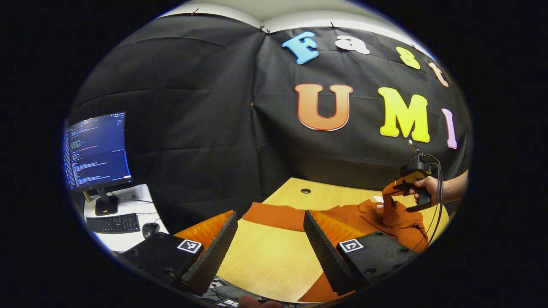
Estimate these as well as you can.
What's nearer the camera in this picture, the spot at column 290, row 236 or the spot at column 226, row 144? The closer one is the spot at column 290, row 236.
Determine the additional camera distance of the spot at column 204, row 215 over the spot at column 366, row 205. by 191 mm
What is the distance between the camera and the spot at column 291, row 199? The spot at column 291, row 199 sits about 586 mm away.
